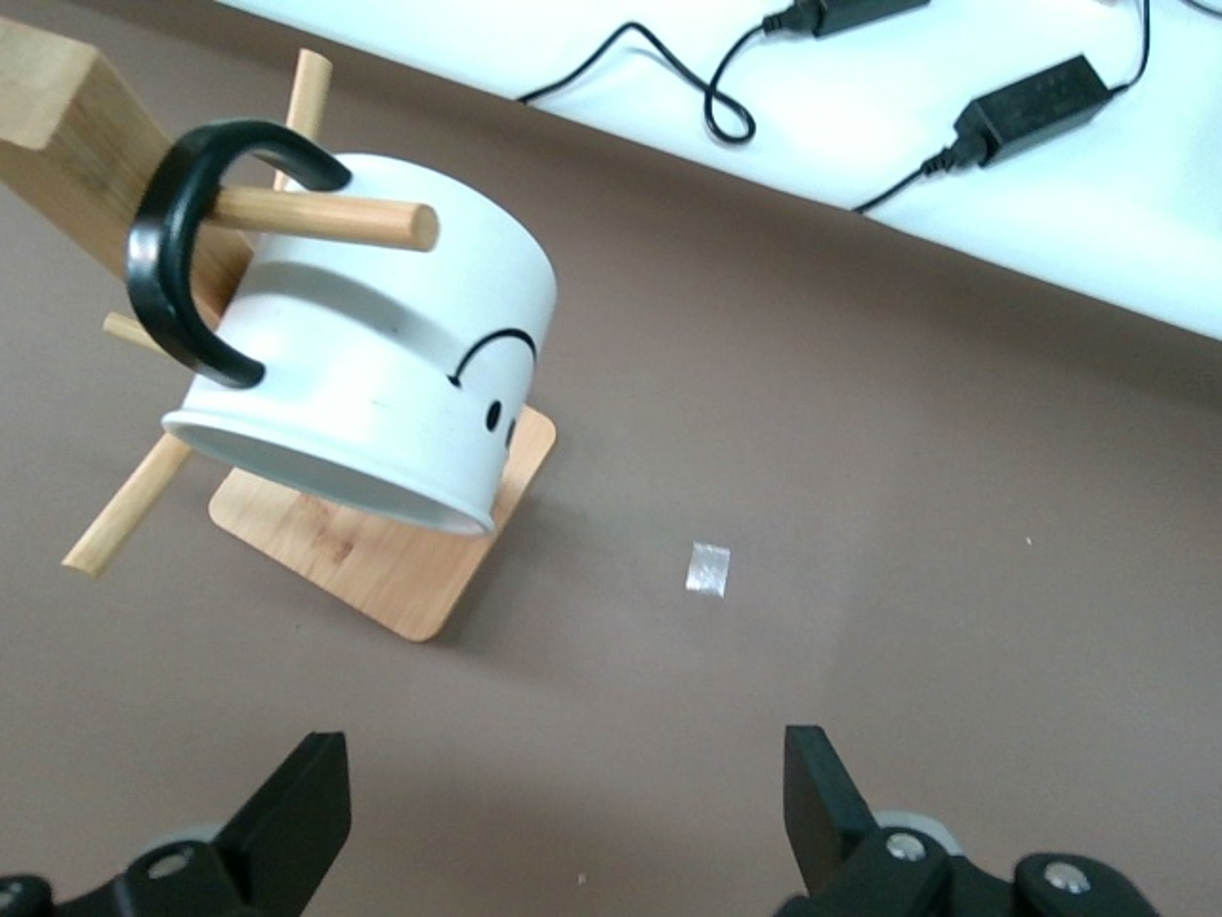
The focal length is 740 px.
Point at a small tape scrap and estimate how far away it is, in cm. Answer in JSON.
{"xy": [709, 568], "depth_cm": 47.1}
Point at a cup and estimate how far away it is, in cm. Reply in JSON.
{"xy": [361, 363], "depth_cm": 18.6}
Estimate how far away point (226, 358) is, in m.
0.17
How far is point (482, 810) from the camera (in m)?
0.43
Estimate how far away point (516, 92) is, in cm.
55.9
